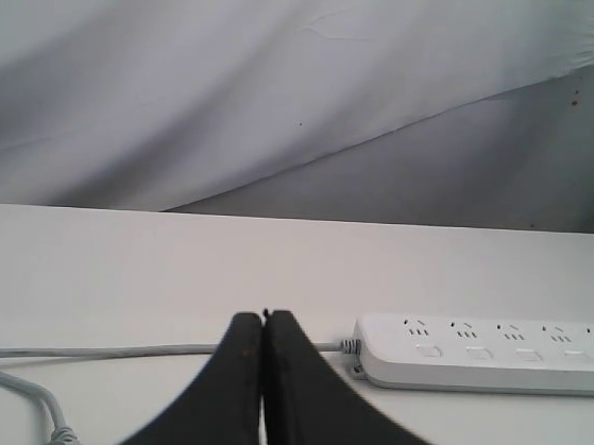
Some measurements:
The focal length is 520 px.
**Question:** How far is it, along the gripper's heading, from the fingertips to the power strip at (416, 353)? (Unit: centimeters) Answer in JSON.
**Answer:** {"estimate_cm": 25.5}

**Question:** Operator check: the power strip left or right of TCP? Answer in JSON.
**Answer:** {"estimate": "right"}

